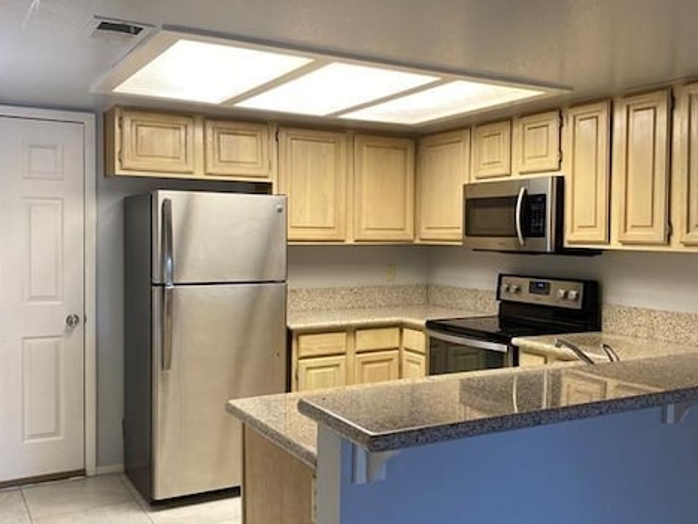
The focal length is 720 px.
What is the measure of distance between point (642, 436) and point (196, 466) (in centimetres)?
247

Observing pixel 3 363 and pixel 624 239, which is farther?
pixel 3 363

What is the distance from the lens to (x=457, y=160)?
4.29 meters

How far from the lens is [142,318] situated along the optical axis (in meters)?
3.83

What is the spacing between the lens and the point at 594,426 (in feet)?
6.12

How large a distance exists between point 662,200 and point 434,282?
2276 millimetres

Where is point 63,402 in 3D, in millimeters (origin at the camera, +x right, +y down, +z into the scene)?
(-1584, 780, 4110)

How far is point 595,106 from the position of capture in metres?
3.35

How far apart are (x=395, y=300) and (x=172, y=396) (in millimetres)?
1866

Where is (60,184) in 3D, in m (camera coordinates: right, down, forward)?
(-1.57, -0.42, 4.03)

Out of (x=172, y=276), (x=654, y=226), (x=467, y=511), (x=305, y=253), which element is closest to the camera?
(x=467, y=511)

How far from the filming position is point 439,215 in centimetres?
447

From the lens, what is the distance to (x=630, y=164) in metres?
3.20

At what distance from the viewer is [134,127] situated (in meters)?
3.80

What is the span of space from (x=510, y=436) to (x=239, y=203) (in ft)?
7.80

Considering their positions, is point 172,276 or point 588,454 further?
point 172,276

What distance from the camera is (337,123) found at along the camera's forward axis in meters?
4.22

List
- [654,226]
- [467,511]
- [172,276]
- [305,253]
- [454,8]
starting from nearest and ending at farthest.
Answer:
[467,511] < [454,8] < [654,226] < [172,276] < [305,253]

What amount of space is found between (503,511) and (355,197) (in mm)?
2927

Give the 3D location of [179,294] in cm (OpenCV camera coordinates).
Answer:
(-84, 16, 366)

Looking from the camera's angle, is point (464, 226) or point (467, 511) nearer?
point (467, 511)

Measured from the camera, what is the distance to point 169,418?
3695 millimetres

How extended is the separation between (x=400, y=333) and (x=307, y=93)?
5.67 ft
